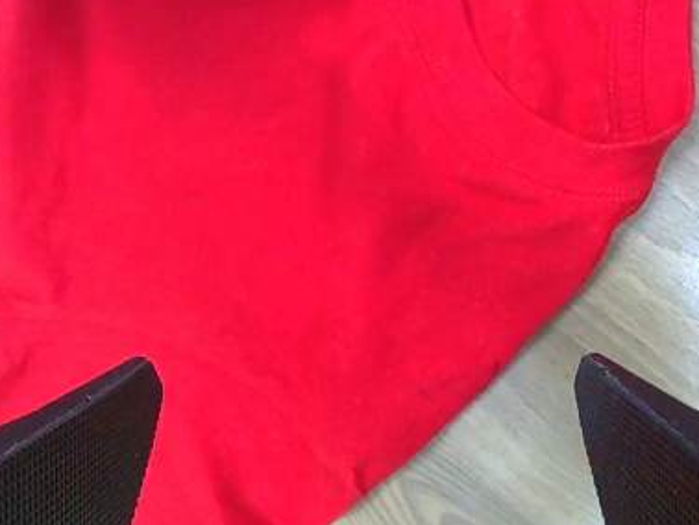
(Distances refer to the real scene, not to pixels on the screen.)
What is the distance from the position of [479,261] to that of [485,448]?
0.224 feet

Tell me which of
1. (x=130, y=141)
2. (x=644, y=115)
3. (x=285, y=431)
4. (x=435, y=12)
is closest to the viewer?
(x=644, y=115)

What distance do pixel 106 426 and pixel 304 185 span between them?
0.571 ft

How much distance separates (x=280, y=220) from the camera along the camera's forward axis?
29.2cm

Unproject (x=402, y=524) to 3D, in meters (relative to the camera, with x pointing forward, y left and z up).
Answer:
(0.273, -0.020, -0.099)

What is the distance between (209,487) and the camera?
30.2 centimetres

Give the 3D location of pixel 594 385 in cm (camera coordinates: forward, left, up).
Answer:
(13.6, -4.7, -2.4)

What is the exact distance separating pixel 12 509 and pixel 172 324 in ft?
0.712

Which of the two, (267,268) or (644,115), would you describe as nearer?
(644,115)

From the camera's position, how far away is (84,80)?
32.6cm

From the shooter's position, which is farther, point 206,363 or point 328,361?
point 206,363

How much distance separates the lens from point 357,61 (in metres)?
0.280

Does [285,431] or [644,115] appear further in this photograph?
[285,431]

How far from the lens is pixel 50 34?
1.057 ft

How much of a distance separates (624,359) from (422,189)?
0.308 ft

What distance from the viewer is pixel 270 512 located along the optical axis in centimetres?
29.2

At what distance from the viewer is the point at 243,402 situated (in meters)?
0.297

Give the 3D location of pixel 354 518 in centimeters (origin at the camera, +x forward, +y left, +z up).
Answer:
(28.0, -0.2, -10.0)

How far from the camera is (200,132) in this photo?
30.6cm

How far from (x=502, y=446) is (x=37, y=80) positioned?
9.76 inches

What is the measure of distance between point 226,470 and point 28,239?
0.455 feet

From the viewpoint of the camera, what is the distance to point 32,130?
0.327 meters

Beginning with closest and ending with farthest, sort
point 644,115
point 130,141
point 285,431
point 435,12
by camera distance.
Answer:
point 644,115, point 435,12, point 285,431, point 130,141
